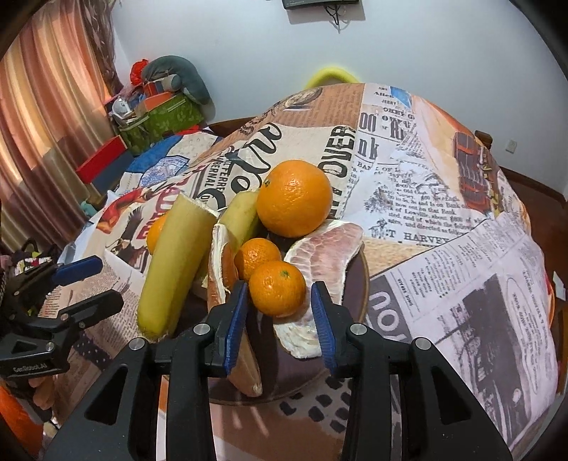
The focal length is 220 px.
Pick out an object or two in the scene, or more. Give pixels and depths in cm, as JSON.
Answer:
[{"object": "small mandarin", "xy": [256, 257], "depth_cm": 14.5}, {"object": "yellow-green stalk", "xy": [176, 262], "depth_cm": 13.2}, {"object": "dark round plate", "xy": [360, 283], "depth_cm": 14.0}]

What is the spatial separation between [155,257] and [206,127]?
90.3cm

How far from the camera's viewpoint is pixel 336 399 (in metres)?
0.11

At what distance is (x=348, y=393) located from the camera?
0.353 ft

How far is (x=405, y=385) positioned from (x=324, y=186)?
0.14 metres

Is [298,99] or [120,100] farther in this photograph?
[120,100]

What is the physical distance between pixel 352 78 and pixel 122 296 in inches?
52.82

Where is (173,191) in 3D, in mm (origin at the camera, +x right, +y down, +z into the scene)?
(-149, -62, 286)

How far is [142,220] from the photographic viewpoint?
26.2 cm

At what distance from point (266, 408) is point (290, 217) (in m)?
0.14

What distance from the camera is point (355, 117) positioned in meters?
0.34

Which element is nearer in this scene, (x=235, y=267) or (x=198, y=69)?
(x=235, y=267)

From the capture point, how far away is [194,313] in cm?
16.5

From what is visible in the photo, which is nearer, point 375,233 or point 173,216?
point 173,216

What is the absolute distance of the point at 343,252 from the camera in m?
0.15

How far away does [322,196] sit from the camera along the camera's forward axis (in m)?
0.16

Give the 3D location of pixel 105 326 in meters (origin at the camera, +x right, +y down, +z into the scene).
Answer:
(-0.184, 0.098, 0.166)

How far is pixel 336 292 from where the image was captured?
0.14 meters
